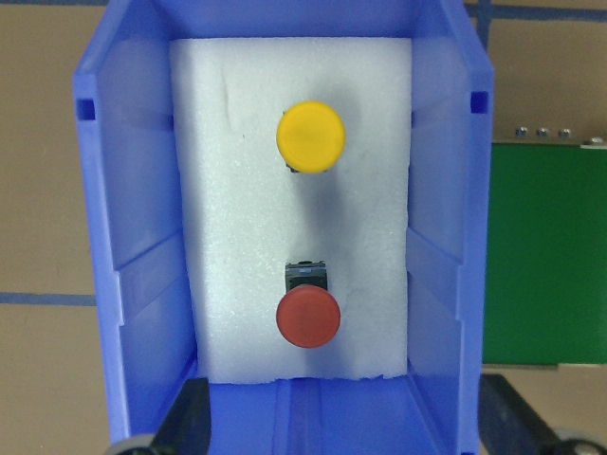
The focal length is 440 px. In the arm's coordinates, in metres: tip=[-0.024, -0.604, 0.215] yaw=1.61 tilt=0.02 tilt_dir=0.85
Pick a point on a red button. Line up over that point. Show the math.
Red button: pixel (308, 315)
Spot straight below the gripper: (326, 306)
Gap right in the image ≈ -0.011 m
Gap up in the image ≈ -0.006 m
Image right, in the arm's axes = (cos(yaw), sin(yaw)) = (cos(1.61), sin(1.61)) = (-0.039, 0.999)
Image up, in the arm's axes = (-sin(yaw), cos(yaw)) = (-0.999, -0.039)
Move = gap right * image right + gap up * image up = -0.011 * (-0.039, 0.999) + (-0.006) * (-0.999, -0.039) = (0.006, -0.011) m
New position = tip + move = (-0.024, -0.604) + (0.006, -0.011) = (-0.018, -0.615) m
Distance to move = sqrt(0.006^2 + (-0.011)^2) = 0.013 m
Lined up before moving (within 0.02 m)? 0.013 < 0.02, so yes
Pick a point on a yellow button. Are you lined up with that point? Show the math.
Yellow button: pixel (310, 133)
Spot straight below the gripper: (326, 306)
Gap right in the image ≈ -0.008 m
Gap up in the image ≈ 0.099 m
Image right, in the arm's axes = (cos(yaw), sin(yaw)) = (cos(1.61), sin(1.61)) = (-0.039, 0.999)
Image up, in the arm's axes = (-sin(yaw), cos(yaw)) = (-0.999, -0.039)
Move = gap right * image right + gap up * image up = -0.008 * (-0.039, 0.999) + 0.099 * (-0.999, -0.039) = (-0.099, -0.012) m
New position = tip + move = (-0.024, -0.604) + (-0.099, -0.012) = (-0.123, -0.616) m
Distance to move = sqrt((-0.099)^2 + (-0.012)^2) = 0.100 m
Lined up (within 0.02 m)? 0.100 >= 0.02, so no
